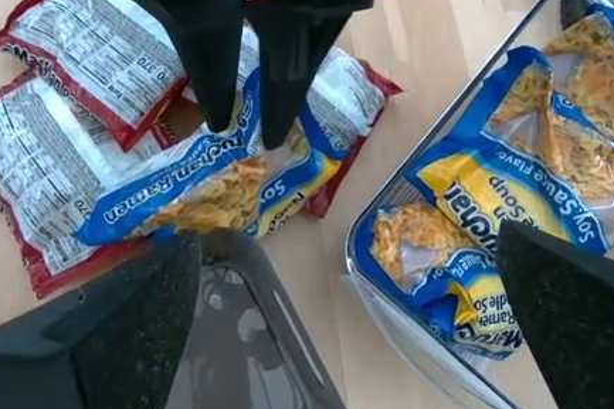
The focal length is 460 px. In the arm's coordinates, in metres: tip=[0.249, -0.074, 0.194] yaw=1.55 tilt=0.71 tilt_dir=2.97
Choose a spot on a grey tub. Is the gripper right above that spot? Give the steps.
Grey tub: at (263, 330)
Where the gripper would land: (281, 304)
Offset right in the image ≈ -0.011 m
Offset up in the image ≈ -0.015 m
Image right, in the arm's axes = (cos(yaw), sin(yaw)) = (cos(1.55), sin(1.55)) = (0.021, 1.000)
Image up, in the arm's axes = (-sin(yaw), cos(yaw)) = (-1.000, 0.021)
Move = offset right × image right + offset up × image up = -0.011 × (0.021, 1.000) + (-0.015) × (-1.000, 0.021) = (0.015, -0.011) m
Target = tip + move = (0.249, -0.074) + (0.015, -0.011) = (0.264, -0.085) m
Length of the move = √(0.015² + (-0.011)²) = 0.019 m
Lined up (within 0.02 m)? 0.019 < 0.02, so yes
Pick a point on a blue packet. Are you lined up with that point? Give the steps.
Blue packet: at (192, 196)
Where the gripper would land: (281, 304)
Offset right in the image ≈ -0.053 m
Offset up in the image ≈ 0.050 m
Image right, in the arm's axes = (cos(yaw), sin(yaw)) = (cos(1.55), sin(1.55)) = (0.021, 1.000)
Image up, in the arm's axes = (-sin(yaw), cos(yaw)) = (-1.000, 0.021)
Move = offset right × image right + offset up × image up = -0.053 × (0.021, 1.000) + 0.050 × (-1.000, 0.021) = (-0.051, -0.052) m
Target = tip + move = (0.249, -0.074) + (-0.051, -0.052) = (0.198, -0.126) m
Length of the move = √((-0.051)² + (-0.052)²) = 0.073 m
Lined up (within 0.02 m)? 0.073 ≥ 0.02, so no
